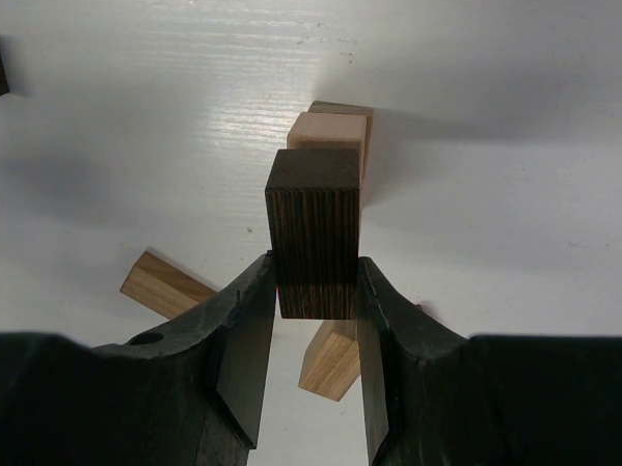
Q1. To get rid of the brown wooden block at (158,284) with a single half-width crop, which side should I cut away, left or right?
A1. Left

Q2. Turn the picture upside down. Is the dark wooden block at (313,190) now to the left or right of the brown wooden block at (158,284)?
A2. Left

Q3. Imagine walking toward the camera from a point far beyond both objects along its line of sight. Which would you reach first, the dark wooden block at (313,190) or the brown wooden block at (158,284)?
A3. The brown wooden block

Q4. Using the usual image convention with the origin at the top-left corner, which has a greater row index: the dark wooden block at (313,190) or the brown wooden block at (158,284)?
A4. The brown wooden block

